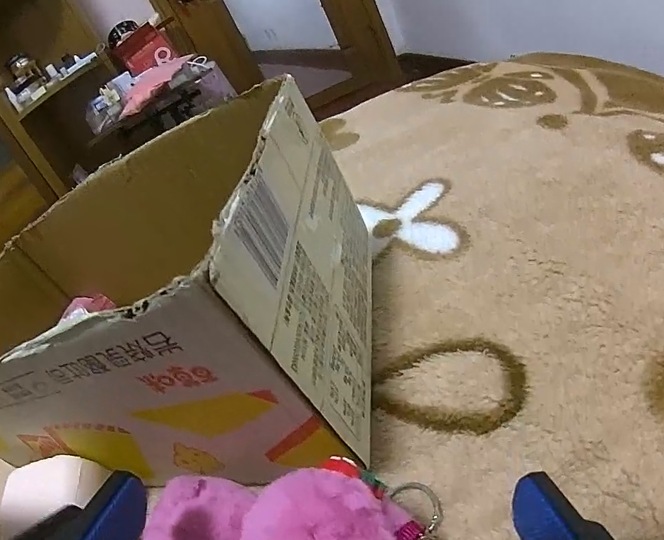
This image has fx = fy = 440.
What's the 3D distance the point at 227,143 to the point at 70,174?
Estimated: 131.7 cm.
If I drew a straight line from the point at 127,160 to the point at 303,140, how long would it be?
They're about 11.5 cm apart.
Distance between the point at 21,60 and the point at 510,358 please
approx 160.4 cm
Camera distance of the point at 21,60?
Roughly 105.3 cm from the viewpoint.
